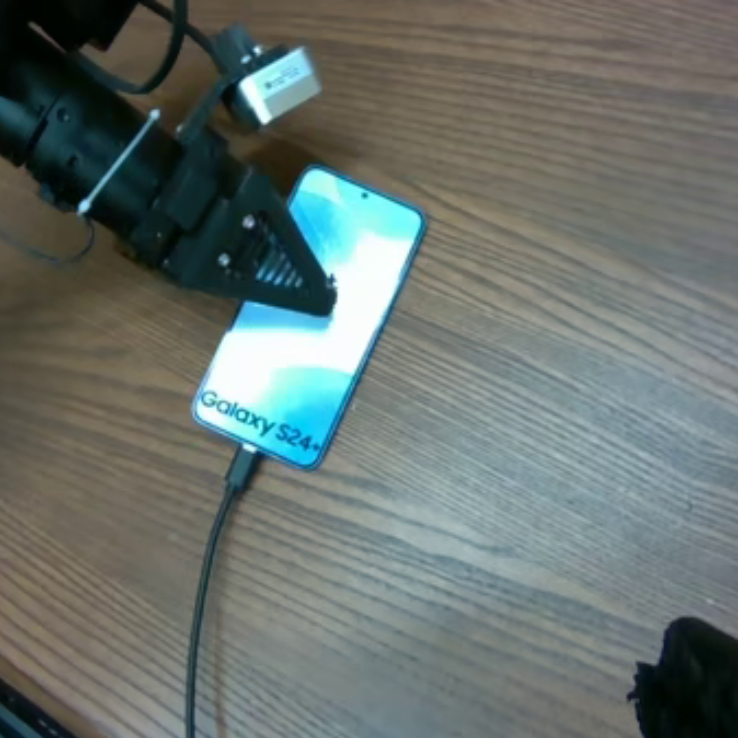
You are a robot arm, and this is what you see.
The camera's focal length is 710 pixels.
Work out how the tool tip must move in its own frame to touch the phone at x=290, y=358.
1.7 centimetres to the left; 7.9 centimetres down; 30.1 centimetres forward

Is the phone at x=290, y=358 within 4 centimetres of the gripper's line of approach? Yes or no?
No

